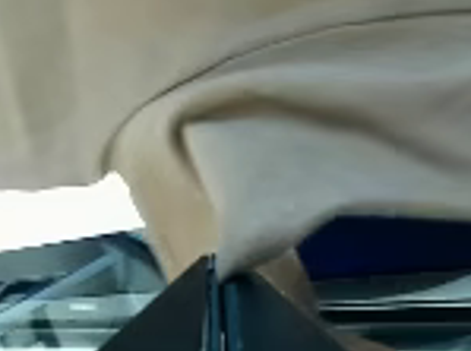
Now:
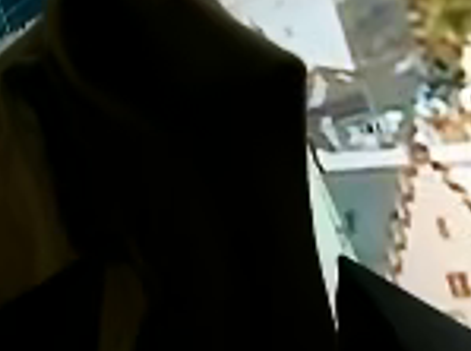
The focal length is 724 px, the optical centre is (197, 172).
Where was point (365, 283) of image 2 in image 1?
on the gripper
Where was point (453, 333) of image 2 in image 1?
on the gripper
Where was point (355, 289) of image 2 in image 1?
on the gripper
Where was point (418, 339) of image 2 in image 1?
on the gripper
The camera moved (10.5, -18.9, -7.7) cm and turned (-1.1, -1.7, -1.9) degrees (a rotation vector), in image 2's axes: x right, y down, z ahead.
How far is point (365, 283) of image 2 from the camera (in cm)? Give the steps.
Same point in image 1: it moves with the camera, so can't triangulate
Estimated depth ≈ 14.9 cm
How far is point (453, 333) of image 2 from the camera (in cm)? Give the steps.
Same point in image 1: it moves with the camera, so can't triangulate
Estimated depth ≈ 12.5 cm
